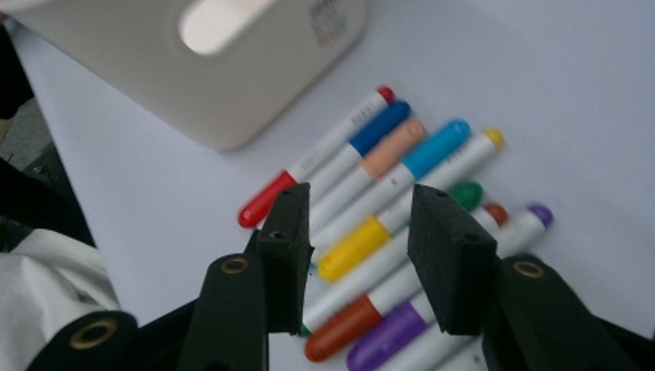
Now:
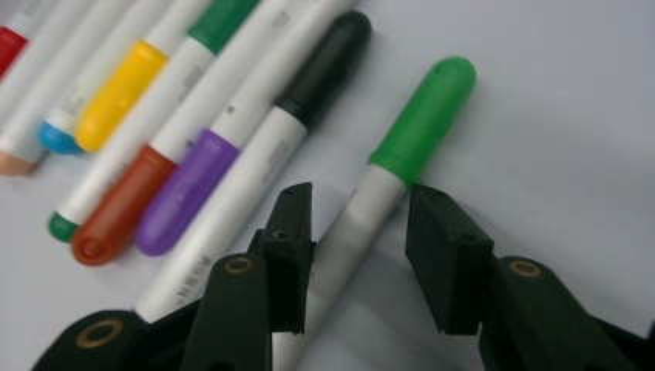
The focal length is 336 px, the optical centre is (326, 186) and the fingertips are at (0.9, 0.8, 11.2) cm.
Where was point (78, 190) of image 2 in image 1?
[315, 308]
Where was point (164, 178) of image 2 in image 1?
[373, 324]
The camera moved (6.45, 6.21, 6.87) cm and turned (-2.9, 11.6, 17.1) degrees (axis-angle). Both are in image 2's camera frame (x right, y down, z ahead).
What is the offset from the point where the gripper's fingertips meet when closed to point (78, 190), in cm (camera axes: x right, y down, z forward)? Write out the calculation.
Same point in image 1: (315, 308)
Lens distortion: small
With the camera's turn undone = (315, 308) rotated by (2.9, -11.6, -17.1) degrees = (282, 299)
Parallax in x = 282 - 78 = 204 px
Pixels from centre = 282 - 326 = -44 px
Depth = (focal length * move right - pixels from centre * move ahead) / parallax = (336 * 6.45 - (-44) * 6.87) / 204 = (2167.2 - (-302.28)) / 204 = 2469.48 / 204 = 12.1 cm
Right of the camera = (x - centre x) * depth / focal length = (78 - 326) * 12.1 / 336 = -8.9 cm
Down from the camera = (y - centre y) * depth / focal length = (190 - 186) * 12.1 / 336 = 0.1 cm
From the fingertips = (right, down, depth) - fingertips = (-8.9, 0.1, 12.1) - (0.9, 0.8, 11.2) = (-9.8, -0.7, 0.9) cm
Between the fingers? no
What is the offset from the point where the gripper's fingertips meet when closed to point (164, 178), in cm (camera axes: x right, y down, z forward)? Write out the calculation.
Same point in image 1: (373, 324)
Lens distortion: small
With the camera's turn undone = (373, 324) rotated by (2.9, -11.6, -17.1) degrees = (340, 293)
Parallax in x = 340 - 164 = 176 px
Pixels from centre = 340 - 326 = 14 px
Depth = (focal length * move right - pixels from centre * move ahead) / parallax = (336 * 6.45 - 14 * 6.87) / 176 = (2167.2 - 96.18) / 176 = 2071.02 / 176 = 11.8 cm
Right of the camera = (x - centre x) * depth / focal length = (164 - 326) * 11.8 / 336 = -5.7 cm
Down from the camera = (y - centre y) * depth / focal length = (178 - 186) * 11.8 / 336 = -0.3 cm
From the fingertips = (right, down, depth) - fingertips = (-5.7, -0.3, 11.8) - (0.9, 0.8, 11.2) = (-6.6, -1.1, 0.6) cm
Between the fingers? no
